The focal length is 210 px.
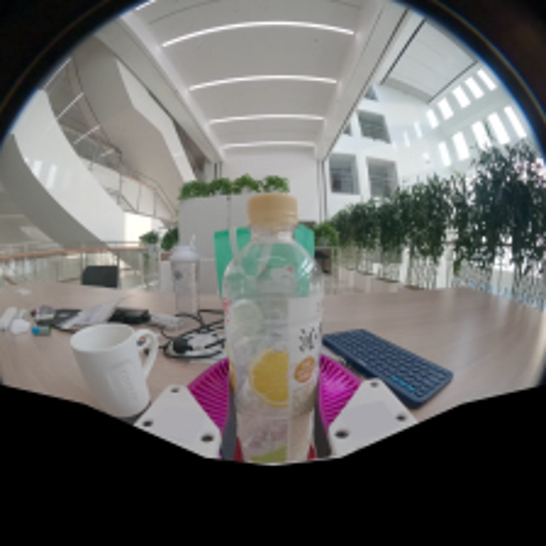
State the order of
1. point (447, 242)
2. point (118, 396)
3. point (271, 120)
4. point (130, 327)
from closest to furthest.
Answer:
point (118, 396)
point (130, 327)
point (447, 242)
point (271, 120)

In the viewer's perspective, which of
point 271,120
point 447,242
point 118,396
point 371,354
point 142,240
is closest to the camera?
point 118,396

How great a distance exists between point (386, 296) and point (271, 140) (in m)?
7.720

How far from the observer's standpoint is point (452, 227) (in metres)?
1.798

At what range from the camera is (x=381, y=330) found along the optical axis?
0.452 m

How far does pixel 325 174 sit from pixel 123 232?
6826 millimetres

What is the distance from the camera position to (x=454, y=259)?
1832 mm

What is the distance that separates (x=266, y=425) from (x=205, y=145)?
7.805 meters

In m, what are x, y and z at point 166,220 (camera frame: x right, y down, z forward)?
(-3.373, -1.629, 6.059)

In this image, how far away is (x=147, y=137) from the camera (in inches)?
168.52

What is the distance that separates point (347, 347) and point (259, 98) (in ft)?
21.700

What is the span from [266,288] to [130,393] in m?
0.207

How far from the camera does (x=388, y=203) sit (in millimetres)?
3040

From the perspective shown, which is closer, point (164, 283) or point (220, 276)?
point (220, 276)

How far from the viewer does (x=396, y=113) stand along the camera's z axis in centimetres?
376.9

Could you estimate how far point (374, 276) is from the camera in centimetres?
373.0

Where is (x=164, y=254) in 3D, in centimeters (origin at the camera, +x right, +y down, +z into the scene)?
(-171.4, -27.0, 306.0)

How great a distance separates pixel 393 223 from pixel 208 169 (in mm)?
6670

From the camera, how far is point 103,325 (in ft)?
0.662

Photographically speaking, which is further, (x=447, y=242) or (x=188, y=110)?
(x=188, y=110)

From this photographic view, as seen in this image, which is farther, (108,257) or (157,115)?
(157,115)

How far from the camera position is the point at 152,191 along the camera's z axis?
5.340 meters

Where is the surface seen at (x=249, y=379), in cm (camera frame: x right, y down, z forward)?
(-1.2, 5.4, 9.9)
